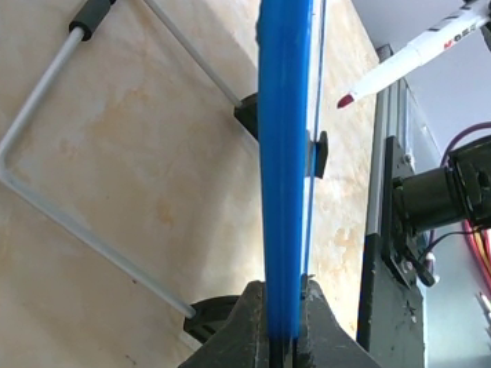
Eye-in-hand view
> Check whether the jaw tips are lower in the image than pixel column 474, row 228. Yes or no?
Yes.
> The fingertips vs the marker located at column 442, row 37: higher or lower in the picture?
The fingertips are lower in the picture.
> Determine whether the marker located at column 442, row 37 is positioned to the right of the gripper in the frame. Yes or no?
yes
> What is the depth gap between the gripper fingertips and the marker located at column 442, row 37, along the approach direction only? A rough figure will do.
I'd say 10 centimeters.
